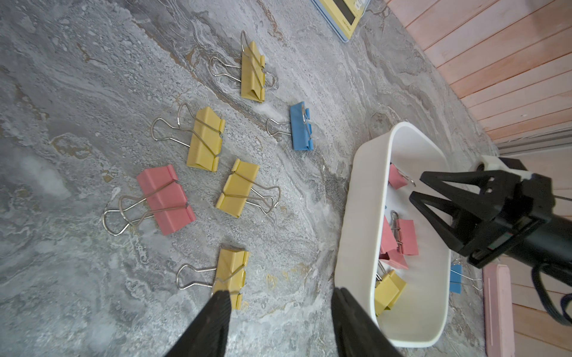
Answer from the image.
Which sideways direction, right or left, would bring the gripper nearer to the pink clip at [155, 177] as the camera sees it? Answer in JSON.
Answer:
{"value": "left"}
In a mirror-image copy of this photo, is the pink clip at [155, 177] to the left or right of the blue clip at [302, 143]? Answer in JSON.
Answer:
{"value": "right"}
